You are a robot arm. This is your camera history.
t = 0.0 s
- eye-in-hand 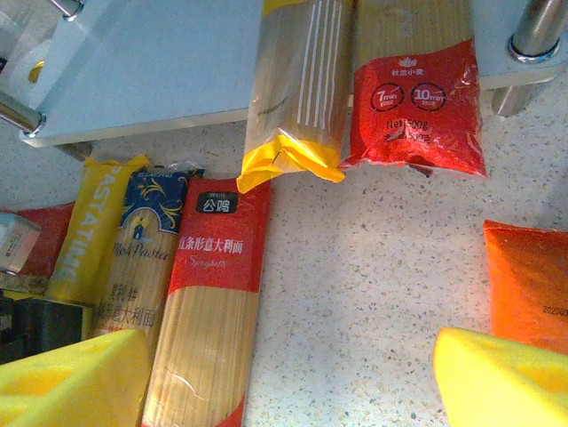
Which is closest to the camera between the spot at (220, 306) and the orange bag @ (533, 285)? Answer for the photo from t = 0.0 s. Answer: The orange bag @ (533, 285)
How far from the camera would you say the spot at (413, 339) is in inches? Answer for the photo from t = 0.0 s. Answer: Approx. 10.0 in
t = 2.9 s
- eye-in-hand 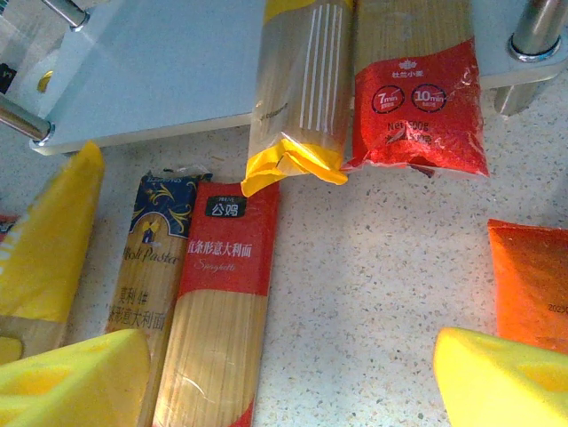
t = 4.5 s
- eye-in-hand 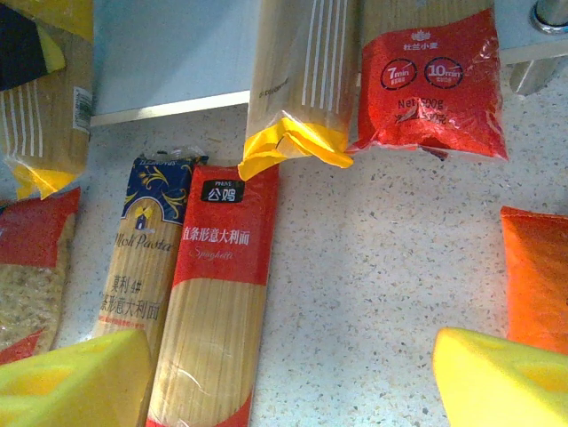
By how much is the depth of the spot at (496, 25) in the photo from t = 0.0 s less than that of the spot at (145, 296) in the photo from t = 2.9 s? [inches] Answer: 2.3 in
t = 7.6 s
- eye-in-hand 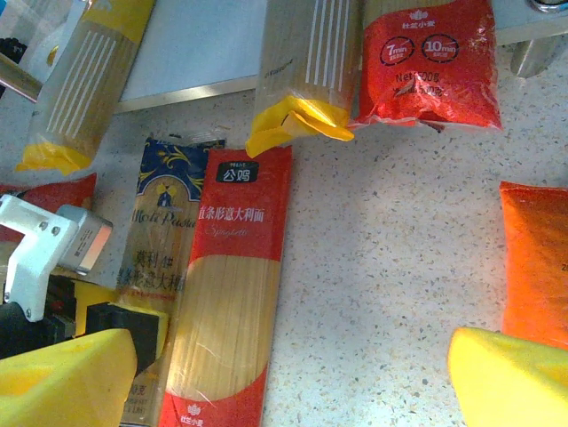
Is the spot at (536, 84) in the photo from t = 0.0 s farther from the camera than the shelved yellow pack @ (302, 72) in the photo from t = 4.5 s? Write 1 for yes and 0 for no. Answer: 1
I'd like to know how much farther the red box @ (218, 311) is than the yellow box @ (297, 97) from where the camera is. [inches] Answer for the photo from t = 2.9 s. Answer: Approx. 1.8 in
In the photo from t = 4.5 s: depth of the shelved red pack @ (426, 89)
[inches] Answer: Approx. 7.6 in
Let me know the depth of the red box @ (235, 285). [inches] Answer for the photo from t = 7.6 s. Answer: Approx. 10.9 in
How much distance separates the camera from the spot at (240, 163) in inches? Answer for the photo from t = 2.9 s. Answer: Approx. 14.1 in
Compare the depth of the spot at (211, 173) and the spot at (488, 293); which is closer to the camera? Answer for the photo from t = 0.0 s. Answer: The spot at (488, 293)
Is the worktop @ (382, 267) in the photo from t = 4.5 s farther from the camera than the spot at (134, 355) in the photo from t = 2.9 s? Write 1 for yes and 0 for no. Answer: 1
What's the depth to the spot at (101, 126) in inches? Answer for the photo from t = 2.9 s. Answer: Approx. 13.8 in
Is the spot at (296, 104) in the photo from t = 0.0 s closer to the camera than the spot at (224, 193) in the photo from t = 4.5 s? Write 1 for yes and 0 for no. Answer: 1
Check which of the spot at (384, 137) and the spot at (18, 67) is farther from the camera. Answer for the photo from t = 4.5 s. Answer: The spot at (18, 67)
